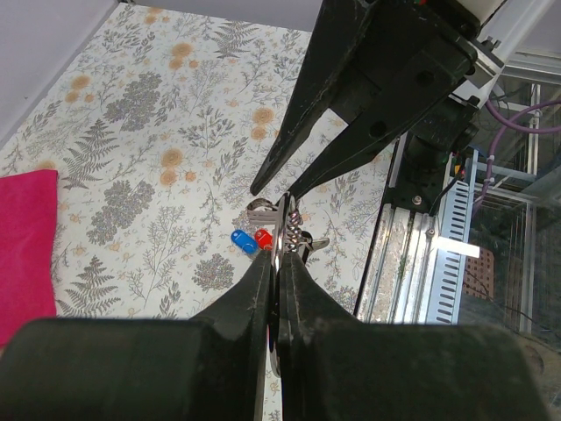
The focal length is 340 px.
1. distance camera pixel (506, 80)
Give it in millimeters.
Somewhere near 663 mm.
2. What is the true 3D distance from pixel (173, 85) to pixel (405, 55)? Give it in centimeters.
I'd say 63.2 cm.
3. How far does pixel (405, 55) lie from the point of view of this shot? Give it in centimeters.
It's 14.9 cm away.
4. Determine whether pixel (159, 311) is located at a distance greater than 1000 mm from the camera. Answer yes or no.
No
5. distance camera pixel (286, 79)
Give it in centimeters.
Its depth is about 67.0 cm.
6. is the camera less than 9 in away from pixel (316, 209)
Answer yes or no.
No
